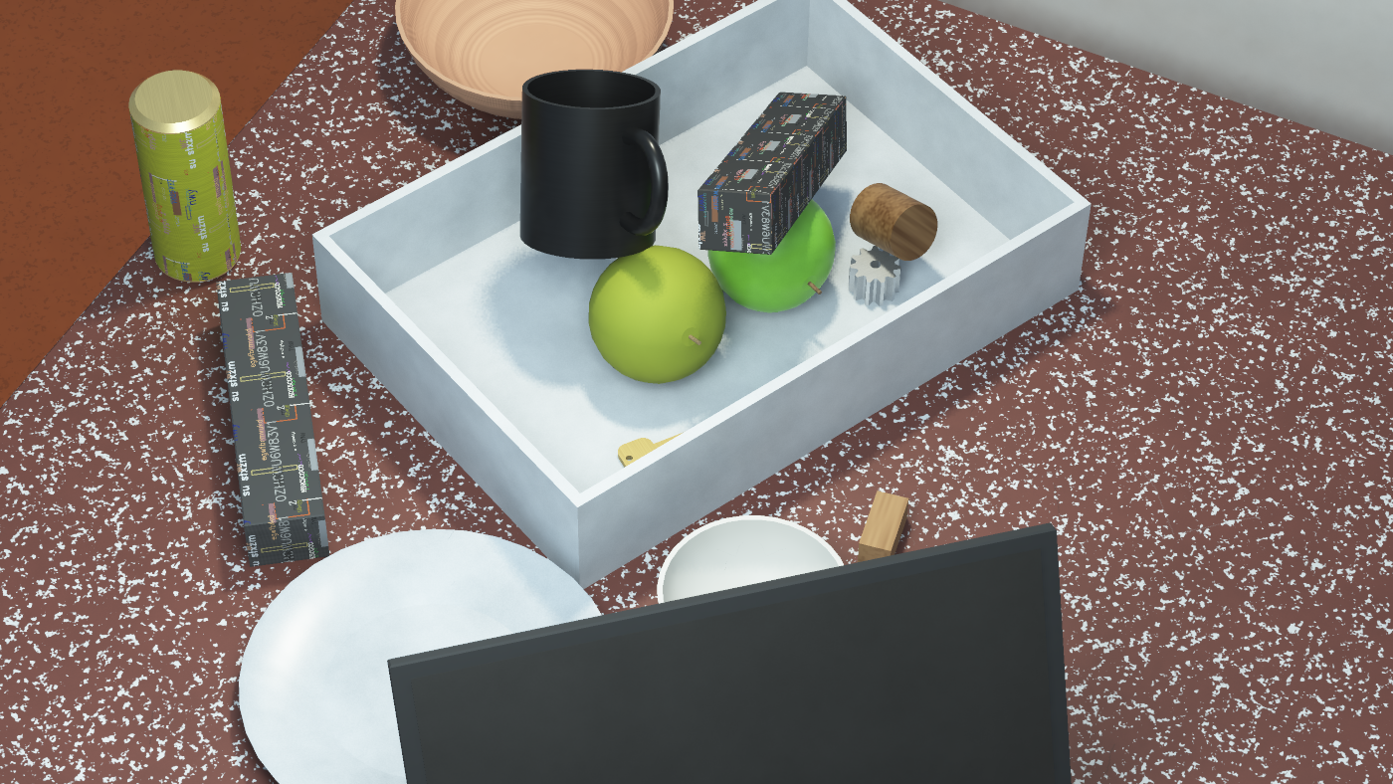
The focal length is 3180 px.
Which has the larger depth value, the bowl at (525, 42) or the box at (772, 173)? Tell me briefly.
The bowl is further.
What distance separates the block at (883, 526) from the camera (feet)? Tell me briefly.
5.9ft from the camera.
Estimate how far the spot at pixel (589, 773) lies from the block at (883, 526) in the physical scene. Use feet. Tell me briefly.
About 1.0ft.
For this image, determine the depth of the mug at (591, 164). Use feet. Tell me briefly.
The depth is 5.9ft.
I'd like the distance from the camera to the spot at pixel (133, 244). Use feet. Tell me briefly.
Maybe 10.2ft.
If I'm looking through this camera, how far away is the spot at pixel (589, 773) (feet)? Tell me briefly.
Its depth is about 5.1ft.
